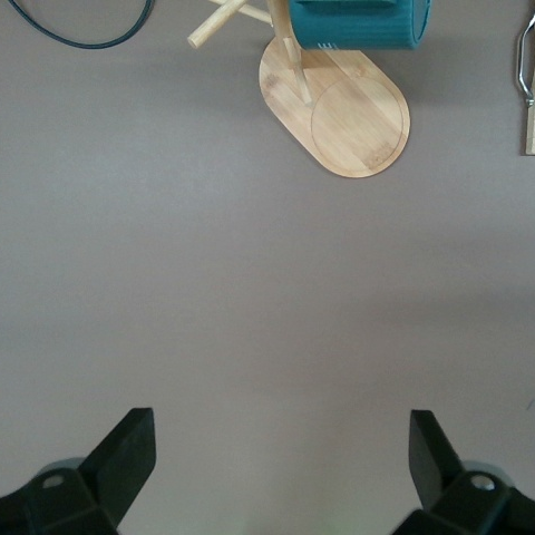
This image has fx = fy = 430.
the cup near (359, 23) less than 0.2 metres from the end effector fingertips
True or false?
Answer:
False
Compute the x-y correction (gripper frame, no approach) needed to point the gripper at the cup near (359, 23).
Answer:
0.048 metres to the right; 0.234 metres up
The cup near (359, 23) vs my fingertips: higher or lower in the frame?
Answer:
Higher
